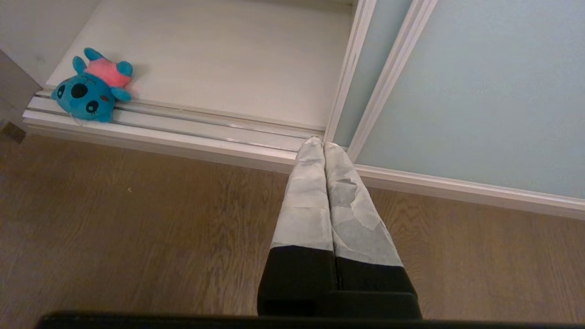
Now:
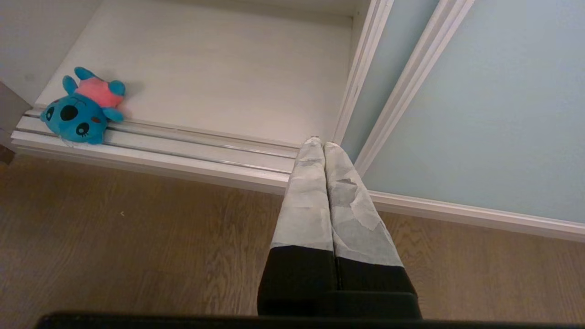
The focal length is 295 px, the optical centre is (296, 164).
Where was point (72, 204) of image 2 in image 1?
[81, 180]
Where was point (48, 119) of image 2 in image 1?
[59, 96]
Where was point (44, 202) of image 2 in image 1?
[54, 179]
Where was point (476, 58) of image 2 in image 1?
[464, 19]
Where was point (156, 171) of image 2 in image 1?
[162, 150]
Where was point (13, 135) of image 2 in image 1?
[24, 114]
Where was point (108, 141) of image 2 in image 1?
[116, 120]
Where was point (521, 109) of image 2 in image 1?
[508, 72]
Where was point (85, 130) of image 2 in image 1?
[95, 108]
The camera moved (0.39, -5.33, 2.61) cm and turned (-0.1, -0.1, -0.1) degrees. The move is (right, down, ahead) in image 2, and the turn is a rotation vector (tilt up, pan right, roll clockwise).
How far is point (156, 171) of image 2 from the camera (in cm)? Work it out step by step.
Match in image 1: (162, 150)
Lens distortion: small
Without the rotation = (162, 150) rotated by (0.1, 0.1, 0.1) degrees = (163, 149)
Shift in y = 149 - 171 = -22 px
Pixels from centre = 149 - 164 = -15 px
Depth = (focal length · move down - pixels from centre · move ahead) / shift = (295 · (-5.33) - (-15) · 2.61) / (-22) = (-1572.35 - (-39.15)) / (-22) = -1533.2 / (-22) = 69.7 cm
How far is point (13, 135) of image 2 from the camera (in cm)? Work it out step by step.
Match in image 1: (24, 114)
Lens distortion: too large to triangulate
Depth by eye ≈ 65.2 cm
